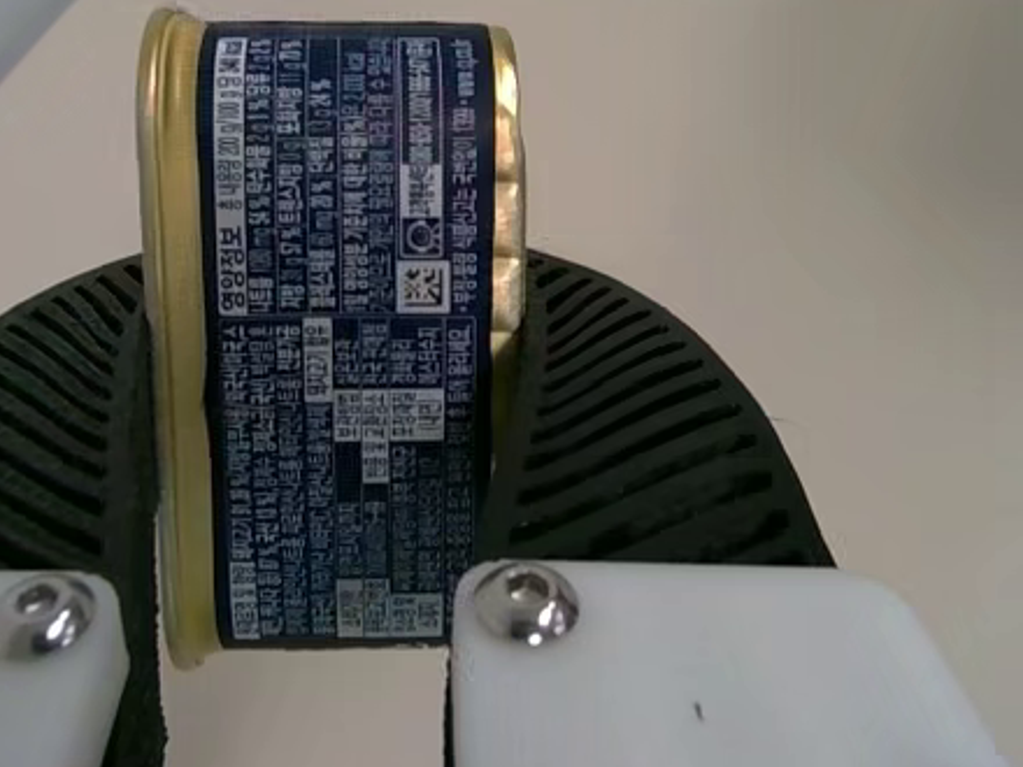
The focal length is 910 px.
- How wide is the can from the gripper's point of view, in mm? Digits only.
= 45
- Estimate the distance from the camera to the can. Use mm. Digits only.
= 112
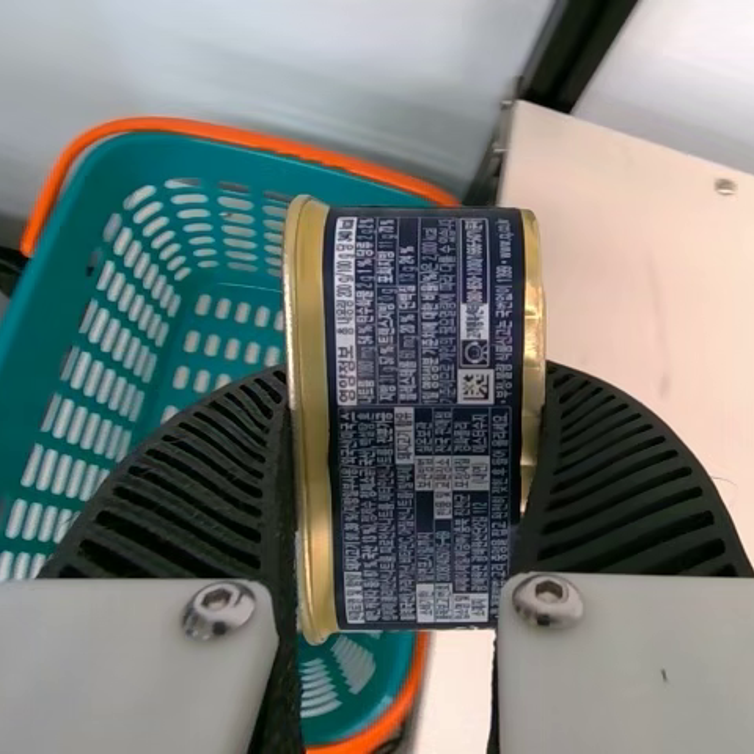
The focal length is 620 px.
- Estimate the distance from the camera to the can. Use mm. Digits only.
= 116
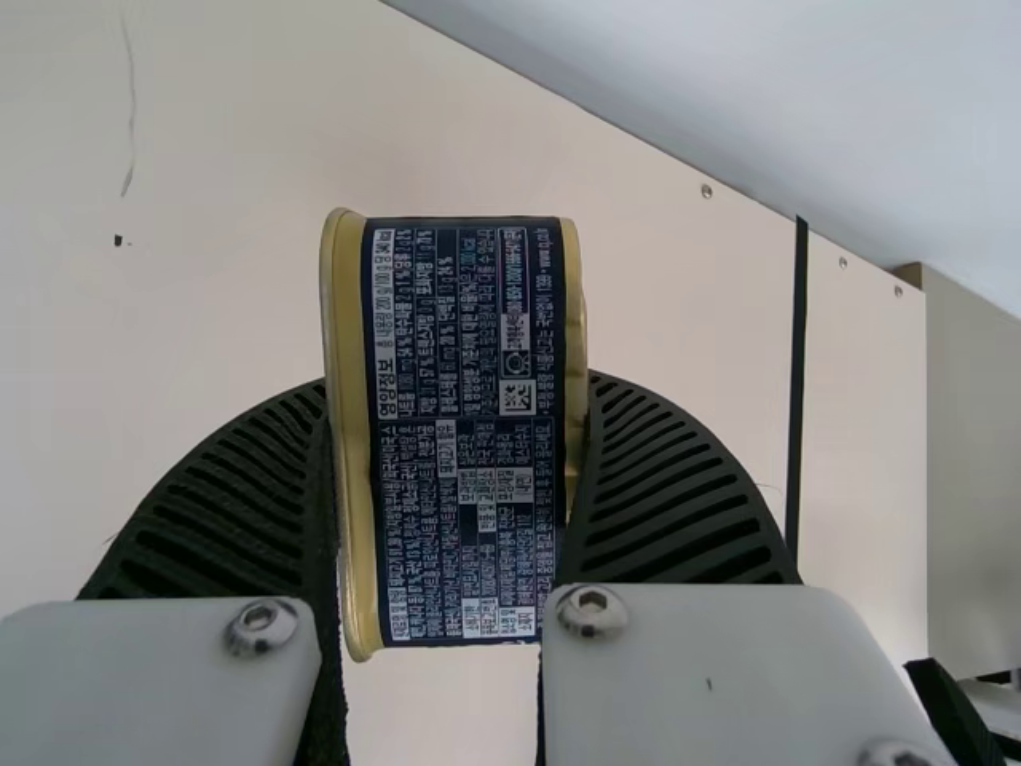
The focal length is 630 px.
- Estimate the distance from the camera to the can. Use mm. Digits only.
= 114
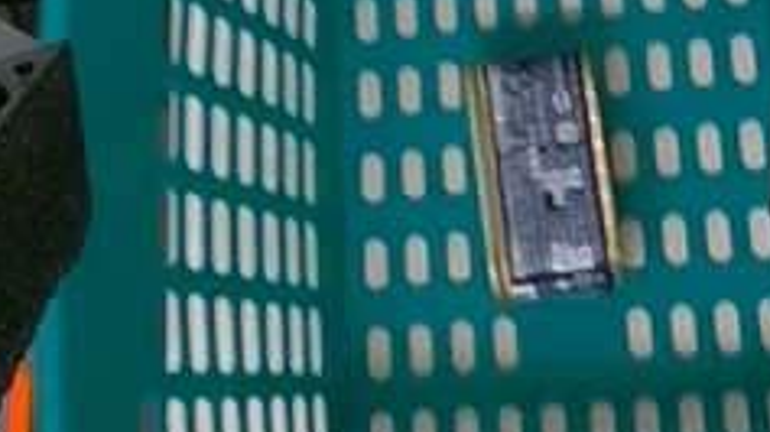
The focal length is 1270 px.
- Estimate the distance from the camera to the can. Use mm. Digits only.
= 490
